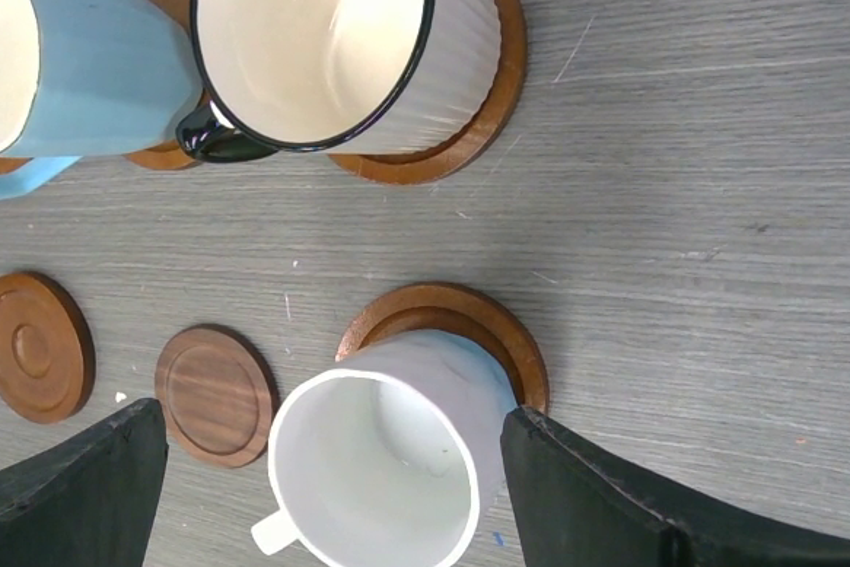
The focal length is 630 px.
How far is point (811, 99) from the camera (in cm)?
22.9
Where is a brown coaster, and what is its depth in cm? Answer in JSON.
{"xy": [37, 350], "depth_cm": 44.4}
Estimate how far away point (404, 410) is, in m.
0.322
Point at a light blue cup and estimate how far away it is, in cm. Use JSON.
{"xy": [54, 73], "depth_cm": 23.8}
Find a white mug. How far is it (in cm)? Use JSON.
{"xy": [385, 459], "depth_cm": 32.6}
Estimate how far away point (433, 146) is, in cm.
27.6
